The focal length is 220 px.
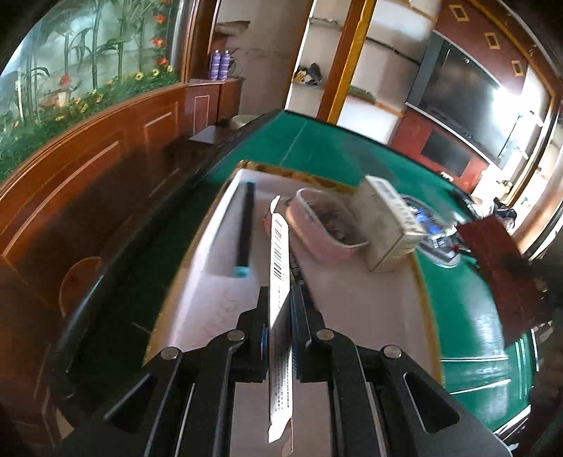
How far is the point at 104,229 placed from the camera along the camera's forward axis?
2.452ft

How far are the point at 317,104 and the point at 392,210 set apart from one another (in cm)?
148.7

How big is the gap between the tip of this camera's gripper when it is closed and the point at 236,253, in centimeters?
8.9

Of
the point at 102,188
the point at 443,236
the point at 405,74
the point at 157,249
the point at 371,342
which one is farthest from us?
the point at 405,74

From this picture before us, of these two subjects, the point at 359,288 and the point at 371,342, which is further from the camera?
the point at 359,288

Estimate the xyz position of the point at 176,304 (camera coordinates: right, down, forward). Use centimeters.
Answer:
(-7.7, 5.0, 14.2)

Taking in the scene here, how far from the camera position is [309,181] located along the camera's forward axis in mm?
287

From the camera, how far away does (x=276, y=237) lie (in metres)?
0.135

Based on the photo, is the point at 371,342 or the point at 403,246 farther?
the point at 403,246

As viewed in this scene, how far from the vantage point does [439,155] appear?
4.606ft

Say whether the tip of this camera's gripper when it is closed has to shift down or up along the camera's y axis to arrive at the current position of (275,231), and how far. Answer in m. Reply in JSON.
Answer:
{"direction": "up", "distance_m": 0.038}

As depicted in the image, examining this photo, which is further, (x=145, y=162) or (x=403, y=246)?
(x=145, y=162)

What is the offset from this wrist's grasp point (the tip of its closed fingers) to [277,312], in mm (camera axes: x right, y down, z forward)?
(-1, 2, -30)

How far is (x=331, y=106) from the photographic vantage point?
4.375 ft

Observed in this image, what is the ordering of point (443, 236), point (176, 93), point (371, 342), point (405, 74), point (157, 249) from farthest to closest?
point (405, 74), point (176, 93), point (443, 236), point (157, 249), point (371, 342)

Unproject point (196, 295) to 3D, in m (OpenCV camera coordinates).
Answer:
(-0.072, 0.051, 0.172)

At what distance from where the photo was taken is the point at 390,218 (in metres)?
0.209

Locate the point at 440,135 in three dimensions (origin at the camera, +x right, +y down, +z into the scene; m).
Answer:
(1.323, -0.835, 1.278)

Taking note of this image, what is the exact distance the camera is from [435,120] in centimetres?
113.6

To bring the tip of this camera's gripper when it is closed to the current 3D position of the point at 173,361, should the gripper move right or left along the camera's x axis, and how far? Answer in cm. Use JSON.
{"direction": "left", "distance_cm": 3.8}

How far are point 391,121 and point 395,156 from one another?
1.100m

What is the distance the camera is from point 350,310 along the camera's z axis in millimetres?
200

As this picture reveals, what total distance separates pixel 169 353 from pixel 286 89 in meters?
1.559

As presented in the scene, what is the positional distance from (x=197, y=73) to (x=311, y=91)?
81.6 cm

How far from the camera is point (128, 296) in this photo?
16.0 centimetres

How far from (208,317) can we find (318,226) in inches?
5.51

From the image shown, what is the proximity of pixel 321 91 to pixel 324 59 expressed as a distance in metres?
0.256
